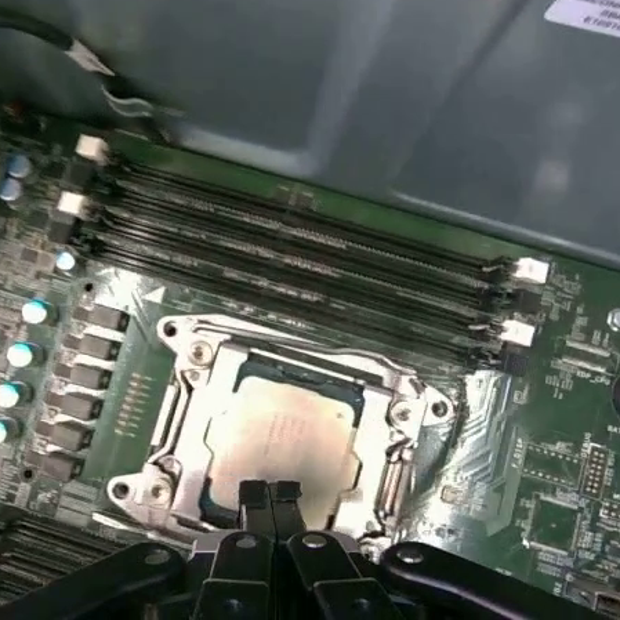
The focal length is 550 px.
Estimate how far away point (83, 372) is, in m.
0.18
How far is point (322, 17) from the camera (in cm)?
11.0
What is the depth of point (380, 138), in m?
0.15
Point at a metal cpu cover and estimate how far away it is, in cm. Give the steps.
Pixel: (268, 405)
Endpoints: (159, 415), (412, 479)
Size in the image = √((412 − 159)² + (479 − 415)²) = 261 px
Real size ≈ 8.5 cm
Depth = focal length × real size / size in the image = 550 × 8.5 / 261 = 17.9 cm
